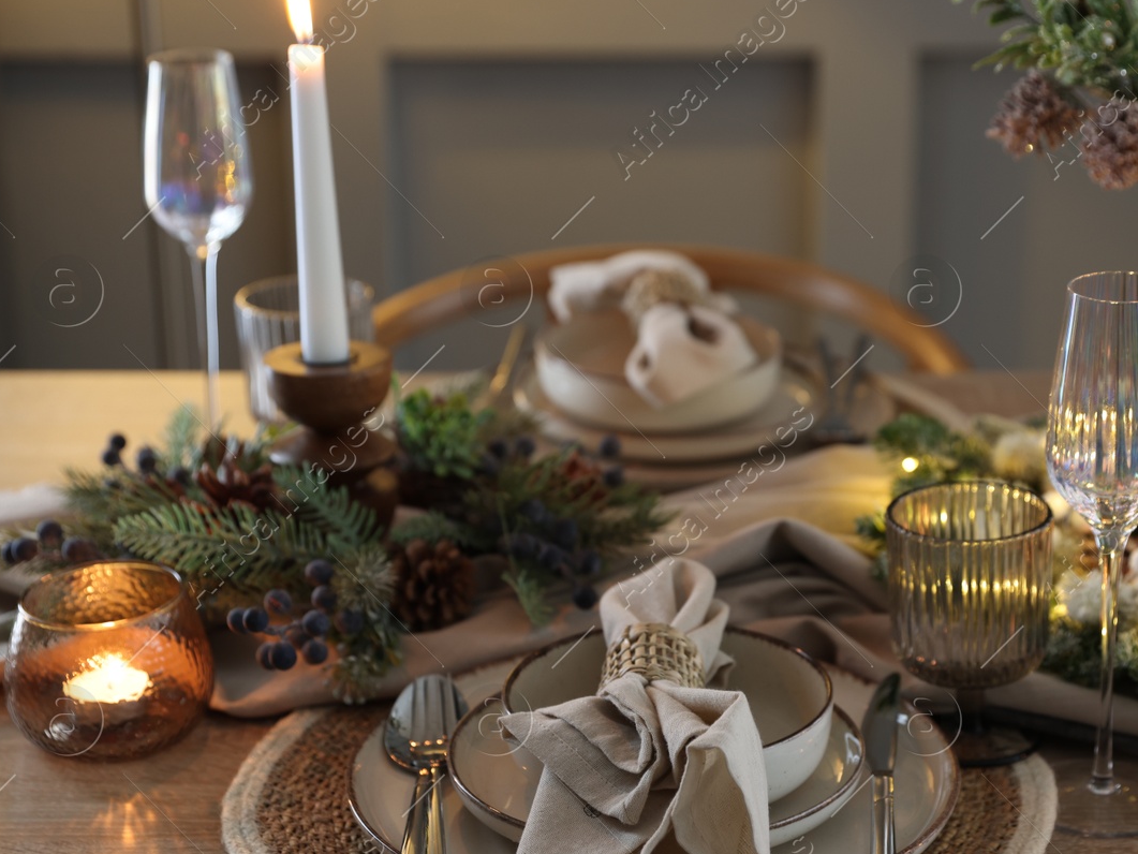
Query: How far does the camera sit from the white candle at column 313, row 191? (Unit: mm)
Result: ~1266mm
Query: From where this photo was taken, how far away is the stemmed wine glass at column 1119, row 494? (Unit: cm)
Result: ~114.6cm
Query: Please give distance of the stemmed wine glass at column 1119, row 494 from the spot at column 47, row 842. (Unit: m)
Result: ~0.530m
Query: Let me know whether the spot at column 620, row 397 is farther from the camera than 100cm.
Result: Yes
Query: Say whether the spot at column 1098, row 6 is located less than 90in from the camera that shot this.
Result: Yes
